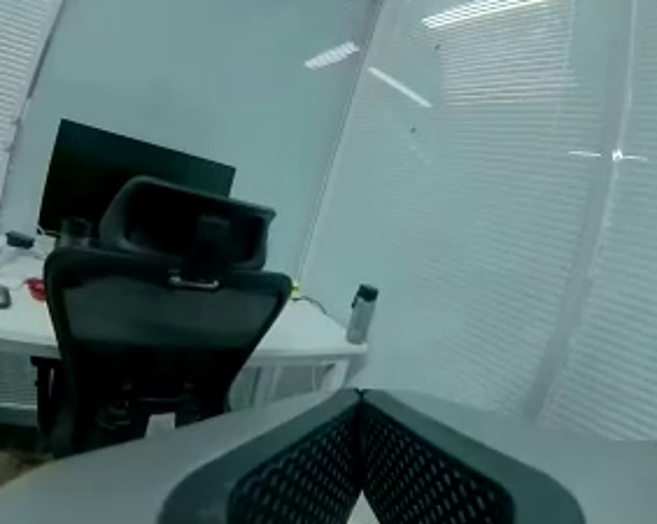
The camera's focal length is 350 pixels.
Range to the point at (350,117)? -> 157.6 centimetres
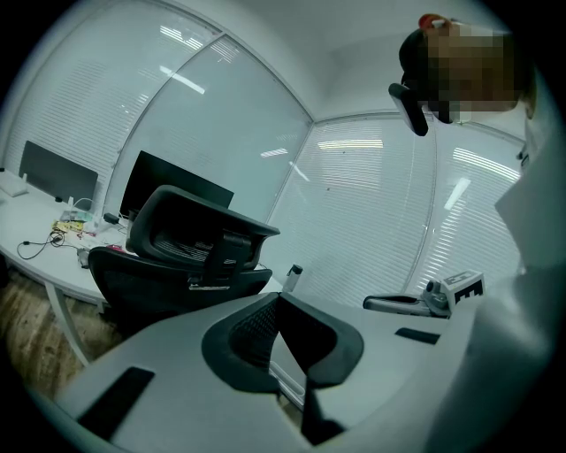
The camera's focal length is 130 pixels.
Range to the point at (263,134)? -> 98.6 centimetres
